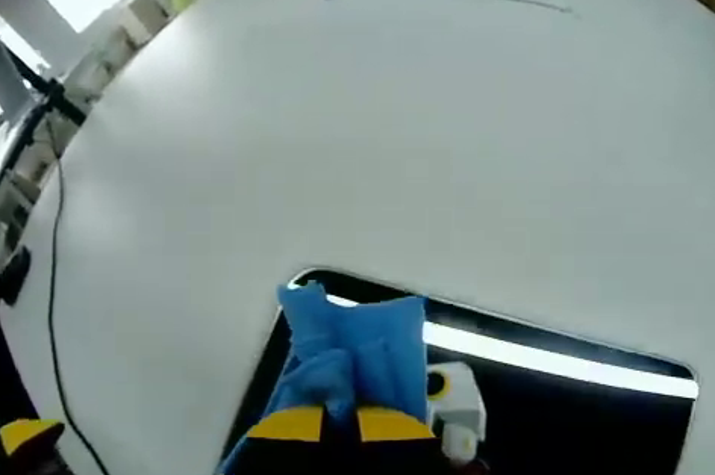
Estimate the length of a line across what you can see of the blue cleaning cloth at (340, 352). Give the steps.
Real span ≈ 5.1 cm
Edge pixels: (291, 349), (427, 358)
Span in the image = sqrt((427 - 291)^2 + (358 - 349)^2) = 136 px
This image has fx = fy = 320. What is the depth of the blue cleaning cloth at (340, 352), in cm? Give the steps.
Distance from the camera = focal length * real span / span in the image = 320 * 5.1 / 136 = 12.0 cm
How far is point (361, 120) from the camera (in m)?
0.193
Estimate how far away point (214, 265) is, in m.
0.187
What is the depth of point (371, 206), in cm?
16.7
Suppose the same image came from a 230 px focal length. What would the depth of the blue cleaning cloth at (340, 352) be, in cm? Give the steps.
Distance from the camera = focal length * real span / span in the image = 230 * 5.1 / 136 = 8.6 cm
